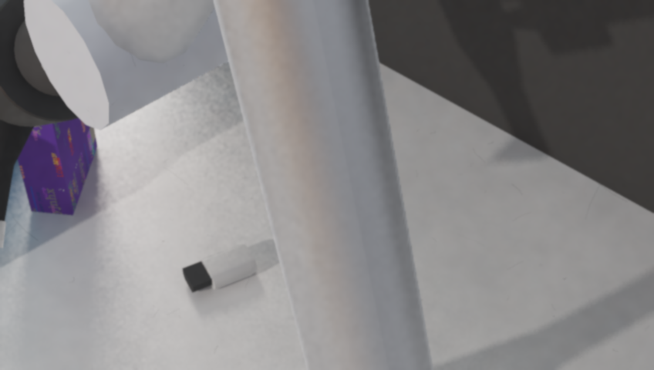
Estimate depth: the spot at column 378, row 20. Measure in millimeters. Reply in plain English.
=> About 1246 mm from the camera.
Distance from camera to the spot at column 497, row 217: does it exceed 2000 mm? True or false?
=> False
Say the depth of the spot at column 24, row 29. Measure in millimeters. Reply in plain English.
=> The camera is 737 mm from the spot at column 24, row 29.
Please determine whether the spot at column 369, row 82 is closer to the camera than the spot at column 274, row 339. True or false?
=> True
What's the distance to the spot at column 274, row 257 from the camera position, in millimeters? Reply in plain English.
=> About 1114 mm from the camera.
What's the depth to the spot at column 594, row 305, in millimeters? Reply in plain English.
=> Roughly 1076 mm from the viewpoint.
